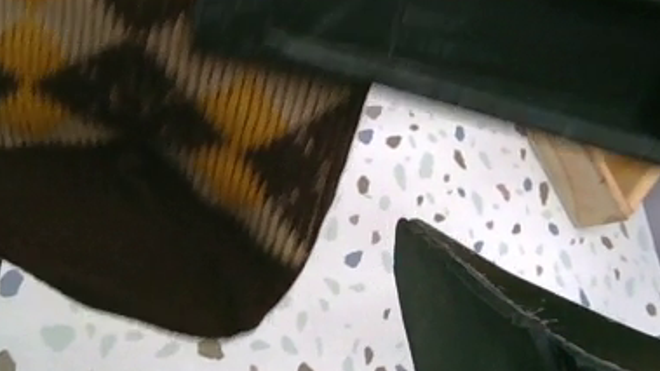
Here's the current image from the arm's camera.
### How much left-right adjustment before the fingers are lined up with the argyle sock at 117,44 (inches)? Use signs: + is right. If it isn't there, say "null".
-0.4

